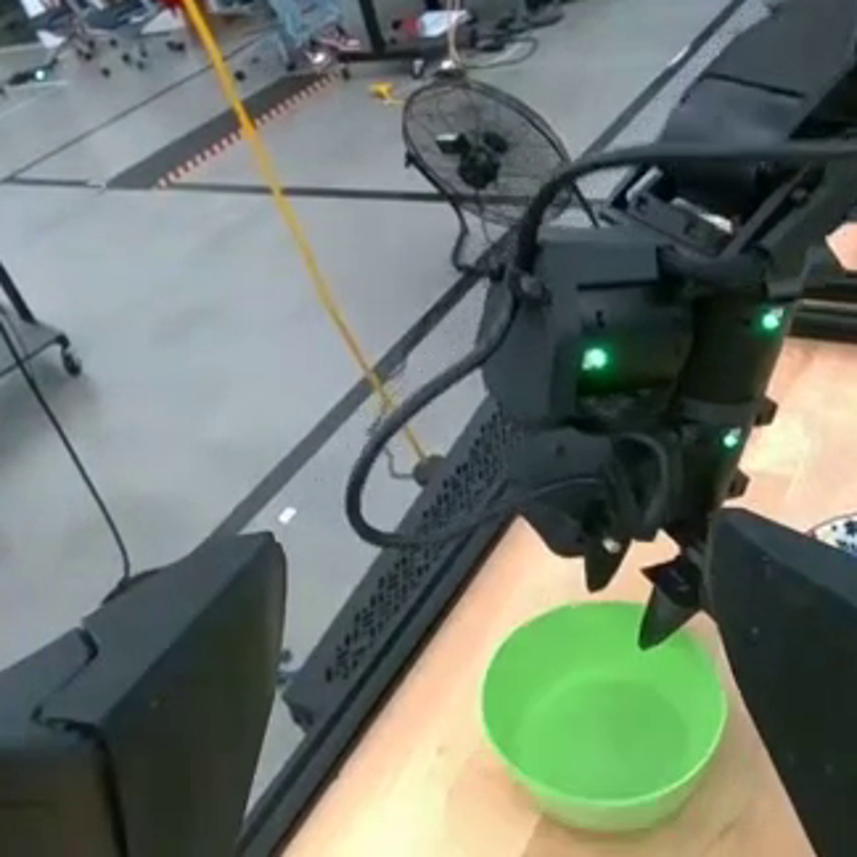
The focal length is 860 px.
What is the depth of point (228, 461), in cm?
223.5
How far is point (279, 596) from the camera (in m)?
0.101
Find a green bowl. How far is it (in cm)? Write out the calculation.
Pixel: (604, 710)
Opposite edges: (498, 654), (699, 772)
Span in pixels = √((699 − 498)² + (772 − 654)²) = 233 px
Actual span ≈ 11.5 cm
Distance = focal length × actual span / span in pixels = 860 × 11.5 / 233 = 42.4 cm
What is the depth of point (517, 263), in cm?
31.3
